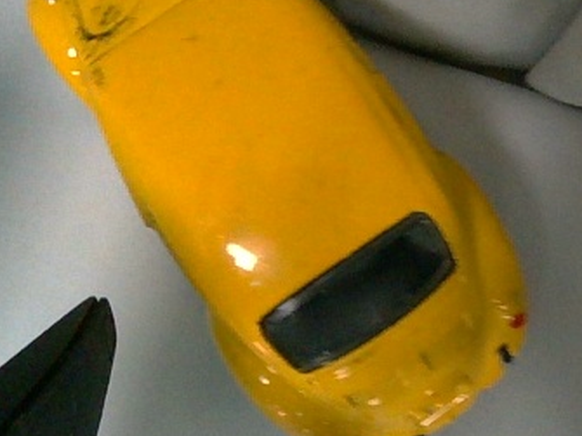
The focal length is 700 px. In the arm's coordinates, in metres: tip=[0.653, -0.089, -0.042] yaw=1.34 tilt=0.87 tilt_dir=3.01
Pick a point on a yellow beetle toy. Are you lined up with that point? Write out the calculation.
Yellow beetle toy: at (287, 200)
Spot straight below the gripper: (379, 303)
Error right in the image ~ -0.011 m
Error up in the image ~ 0.011 m
Image right, in the arm's axes = (cos(yaw), sin(yaw)) = (cos(1.34), sin(1.34)) = (0.229, 0.973)
Image up, in the arm's axes = (-sin(yaw), cos(yaw)) = (-0.973, 0.229)
Move = error right * image right + error up * image up = -0.011 * (0.229, 0.973) + 0.011 * (-0.973, 0.229) = (-0.013, -0.008) m
Goal = tip + move = (0.653, -0.089) + (-0.013, -0.008) = (0.640, -0.097) m
Distance to move = sqrt((-0.013)**2 + (-0.008)**2) = 0.015 m
Lined up (within 0.02 m)? 0.015 < 0.02, so yes
